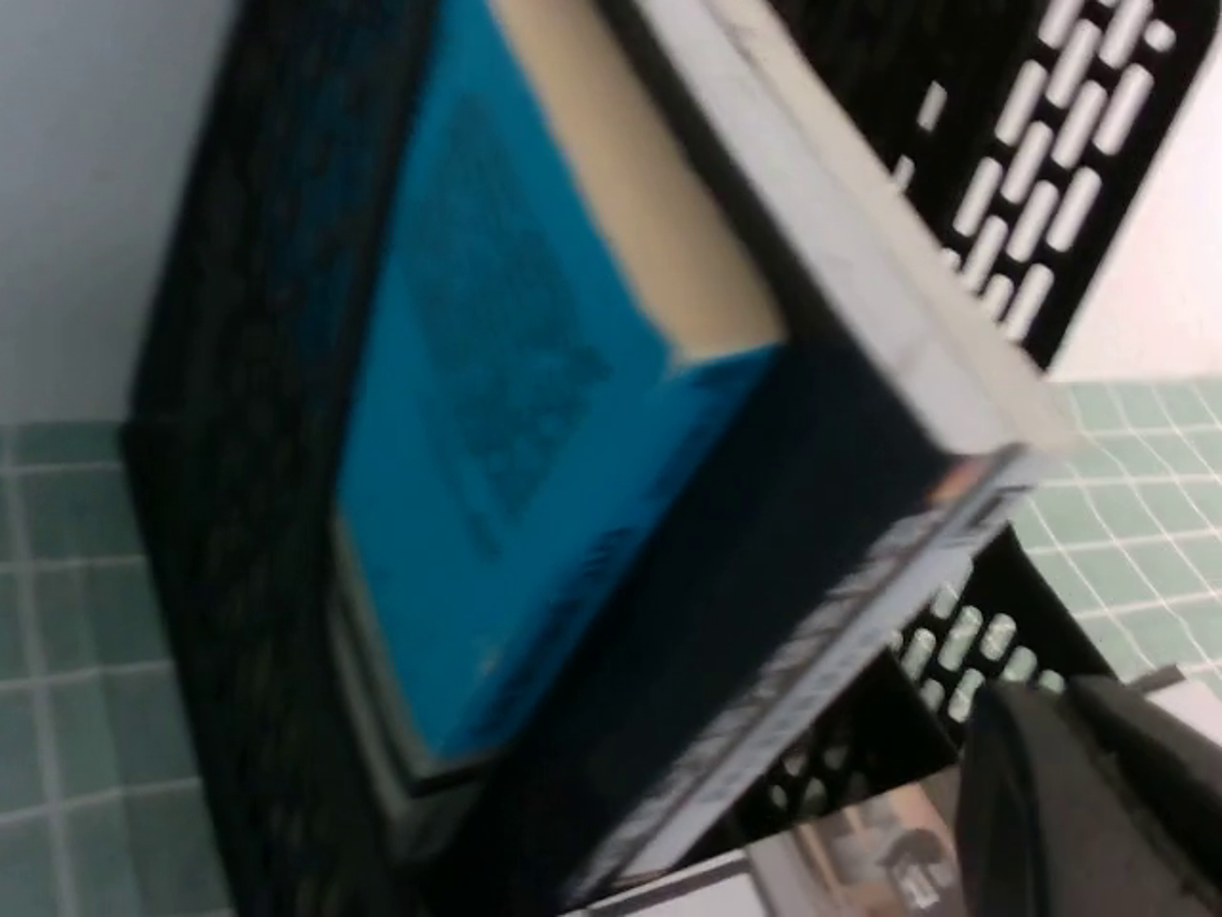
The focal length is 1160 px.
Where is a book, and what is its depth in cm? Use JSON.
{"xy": [575, 325], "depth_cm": 18.2}
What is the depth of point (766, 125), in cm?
18.6
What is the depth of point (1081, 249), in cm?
36.5
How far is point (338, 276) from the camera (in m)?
0.265
